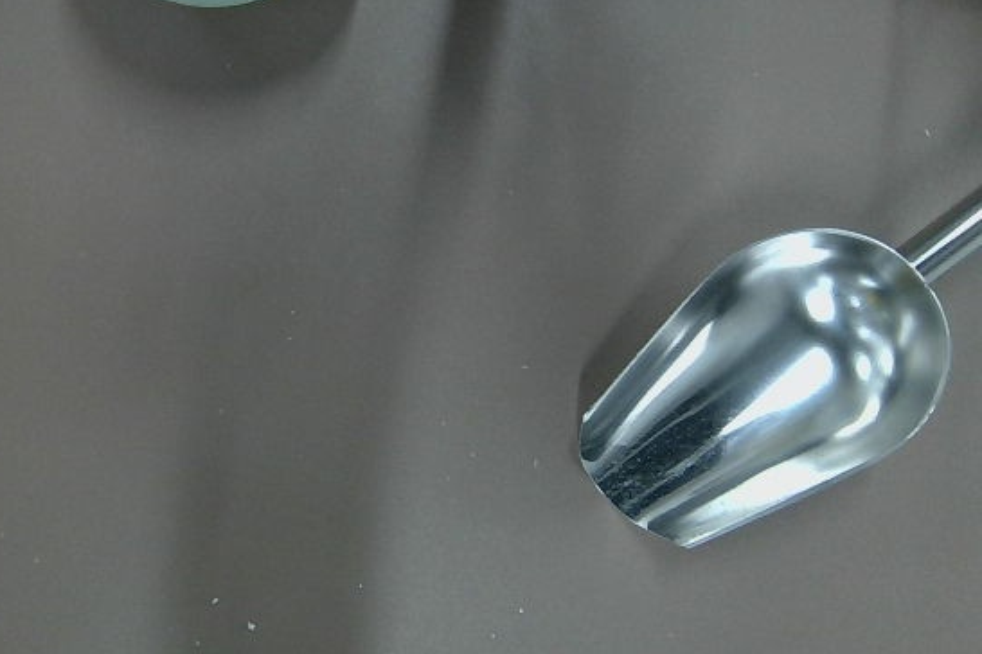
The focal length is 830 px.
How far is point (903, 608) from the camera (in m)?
0.356
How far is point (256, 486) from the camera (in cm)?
36.8
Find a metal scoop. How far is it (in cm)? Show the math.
Pixel: (799, 365)
Edges: (585, 468), (932, 294)
Size in the image = √((932 − 585)² + (468 − 294)²) = 388 px
Actual size ≈ 14.9 cm
Depth = focal length × actual size / size in the image = 830 × 14.9 / 388 = 31.9 cm
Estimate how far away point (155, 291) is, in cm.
37.3
